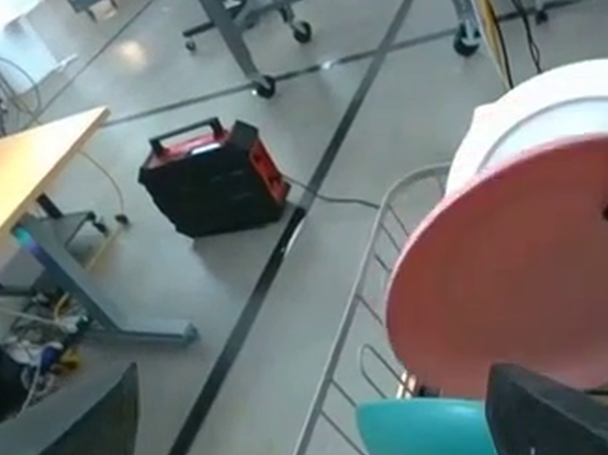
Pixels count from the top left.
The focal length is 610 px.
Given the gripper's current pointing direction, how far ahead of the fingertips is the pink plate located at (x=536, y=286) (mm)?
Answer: Something like 260 mm.
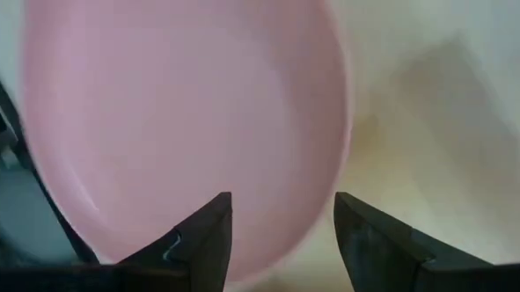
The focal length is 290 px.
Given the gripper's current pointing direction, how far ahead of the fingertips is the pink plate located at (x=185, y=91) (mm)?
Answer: Something like 67 mm.
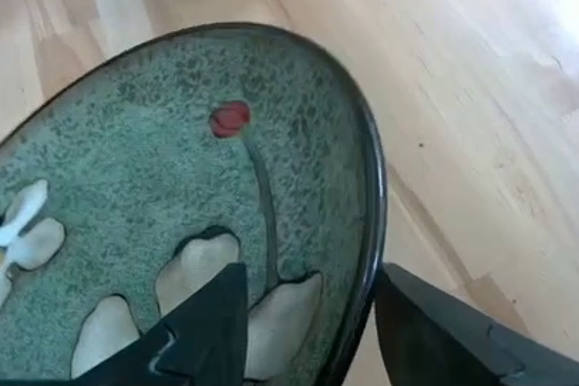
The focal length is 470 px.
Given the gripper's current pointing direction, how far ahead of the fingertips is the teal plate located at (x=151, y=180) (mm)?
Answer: Something like 79 mm.
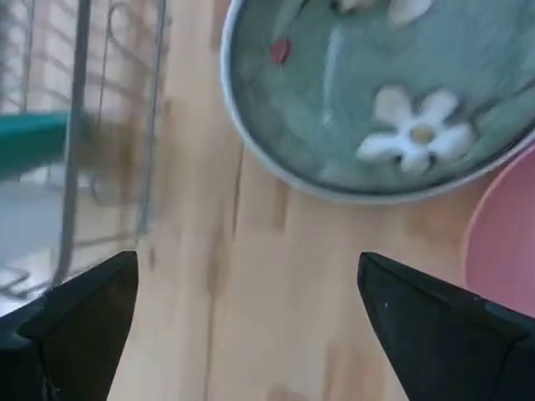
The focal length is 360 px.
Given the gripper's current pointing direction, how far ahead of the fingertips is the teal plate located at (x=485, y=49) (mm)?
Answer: Something like 143 mm.
